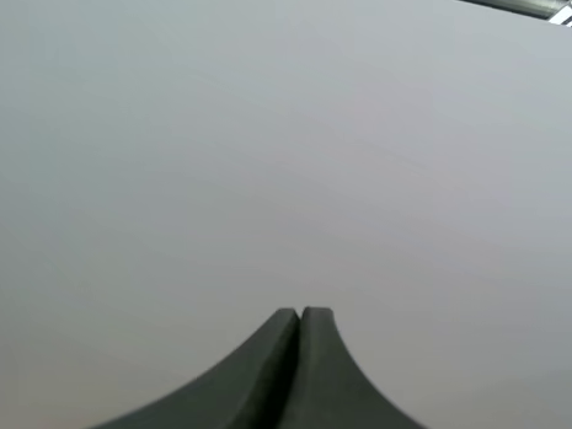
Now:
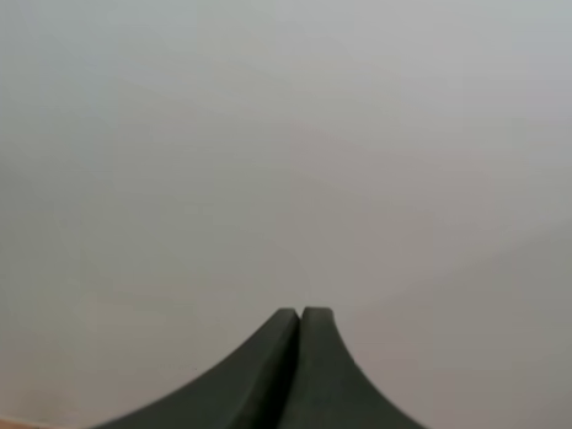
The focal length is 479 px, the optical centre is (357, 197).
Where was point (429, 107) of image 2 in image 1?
[465, 234]
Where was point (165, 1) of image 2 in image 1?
[243, 112]
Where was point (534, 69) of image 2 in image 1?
[566, 213]
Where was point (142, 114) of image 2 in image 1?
[203, 204]
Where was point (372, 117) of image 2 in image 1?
[411, 236]
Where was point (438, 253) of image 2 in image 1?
[458, 373]
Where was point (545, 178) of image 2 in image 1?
[569, 315]
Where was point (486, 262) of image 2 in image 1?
[505, 388]
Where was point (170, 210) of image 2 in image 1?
[211, 294]
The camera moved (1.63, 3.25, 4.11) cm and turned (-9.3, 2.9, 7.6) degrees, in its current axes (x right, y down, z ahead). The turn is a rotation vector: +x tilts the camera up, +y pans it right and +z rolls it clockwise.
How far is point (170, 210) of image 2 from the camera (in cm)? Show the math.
Match in image 1: (211, 294)
Lens distortion: small
With the camera's turn undone = (211, 294) rotated by (9.3, -2.9, -7.6) degrees = (197, 236)
Parallax in x = 197 - 170 = 27 px
Pixels from centre = 197 - 357 = -160 px
Depth = (focal length * move right - pixels from centre * move ahead) / parallax = (479 * 1.63 - (-160) * 4.11) / 27 = (780.77 - (-657.6)) / 27 = 1438.37 / 27 = 53.3 cm
